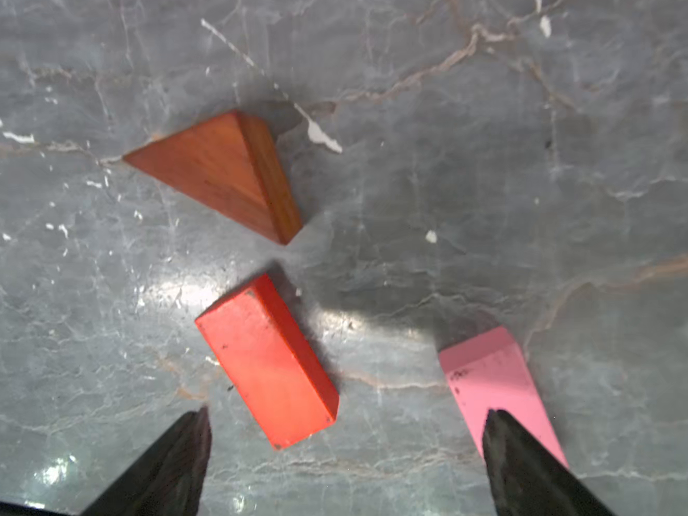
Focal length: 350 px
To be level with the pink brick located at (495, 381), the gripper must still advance 2.9 cm.
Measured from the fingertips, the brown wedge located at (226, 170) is 7.8 cm away.
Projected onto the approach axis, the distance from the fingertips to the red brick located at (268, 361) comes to 3.7 cm.
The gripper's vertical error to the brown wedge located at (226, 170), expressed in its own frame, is 5.4 cm up.
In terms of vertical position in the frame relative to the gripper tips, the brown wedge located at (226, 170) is further up.
